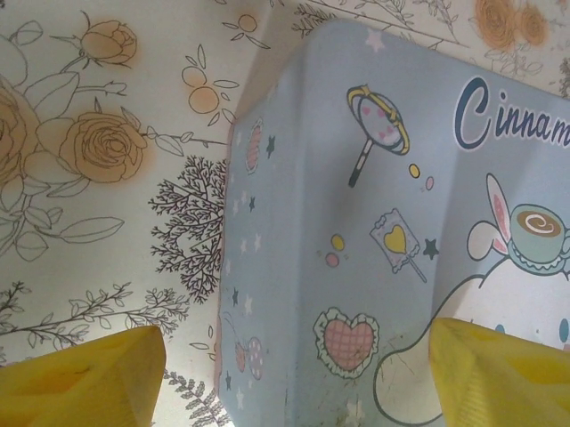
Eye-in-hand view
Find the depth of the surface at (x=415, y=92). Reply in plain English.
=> Estimated at 9.2 centimeters.
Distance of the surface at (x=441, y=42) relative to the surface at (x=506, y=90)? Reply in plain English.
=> Around 12.1 centimeters.
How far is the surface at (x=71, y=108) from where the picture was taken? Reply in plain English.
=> I'd say 12.3 centimeters.
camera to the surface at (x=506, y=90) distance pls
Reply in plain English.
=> The surface at (x=506, y=90) sits about 10.7 centimeters away.
